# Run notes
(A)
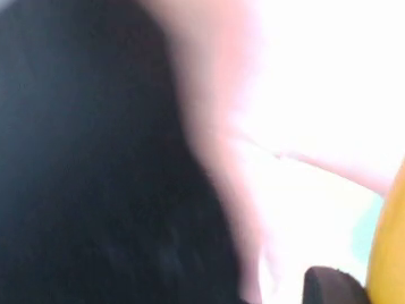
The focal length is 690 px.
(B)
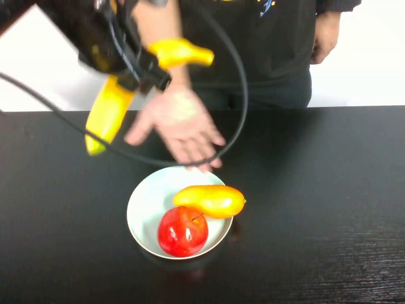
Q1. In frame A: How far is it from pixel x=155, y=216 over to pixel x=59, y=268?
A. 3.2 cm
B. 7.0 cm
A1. B. 7.0 cm

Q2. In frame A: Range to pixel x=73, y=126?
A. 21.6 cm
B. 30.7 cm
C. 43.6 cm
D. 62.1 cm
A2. C. 43.6 cm

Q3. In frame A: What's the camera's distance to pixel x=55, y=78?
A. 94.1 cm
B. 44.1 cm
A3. B. 44.1 cm

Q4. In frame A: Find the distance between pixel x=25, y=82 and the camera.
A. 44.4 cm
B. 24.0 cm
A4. A. 44.4 cm

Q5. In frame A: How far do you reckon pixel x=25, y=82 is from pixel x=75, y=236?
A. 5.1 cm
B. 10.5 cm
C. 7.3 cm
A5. B. 10.5 cm

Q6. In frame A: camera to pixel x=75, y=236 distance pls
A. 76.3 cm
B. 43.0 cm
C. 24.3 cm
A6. B. 43.0 cm

